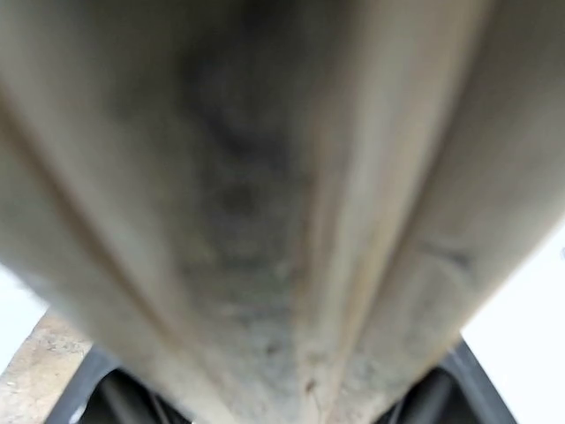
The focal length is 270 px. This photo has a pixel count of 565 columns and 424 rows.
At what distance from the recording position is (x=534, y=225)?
0.06 m

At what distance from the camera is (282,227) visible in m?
0.06

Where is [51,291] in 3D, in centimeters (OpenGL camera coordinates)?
(-5.7, -1.5, -6.6)

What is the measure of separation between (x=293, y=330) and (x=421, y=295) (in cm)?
2.7

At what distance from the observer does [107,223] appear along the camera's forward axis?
2.39 inches

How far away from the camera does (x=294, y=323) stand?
0.182 feet

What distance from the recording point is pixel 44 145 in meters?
0.06

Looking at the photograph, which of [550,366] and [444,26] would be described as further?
[550,366]

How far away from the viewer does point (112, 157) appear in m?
0.06

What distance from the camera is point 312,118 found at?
0.05 m

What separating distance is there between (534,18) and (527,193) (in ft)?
0.11

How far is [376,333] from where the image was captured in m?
0.06

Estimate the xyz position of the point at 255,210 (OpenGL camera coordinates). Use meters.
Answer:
(-0.005, 0.004, -0.057)

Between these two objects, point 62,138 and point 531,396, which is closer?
point 62,138

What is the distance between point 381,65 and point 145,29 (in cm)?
4.3

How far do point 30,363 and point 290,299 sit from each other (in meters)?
0.24

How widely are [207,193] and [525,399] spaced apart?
0.659 feet

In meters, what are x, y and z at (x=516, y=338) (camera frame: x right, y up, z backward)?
(0.150, -0.070, -0.169)

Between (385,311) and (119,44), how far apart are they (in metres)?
0.07

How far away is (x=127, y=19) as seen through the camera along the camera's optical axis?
4.9 cm
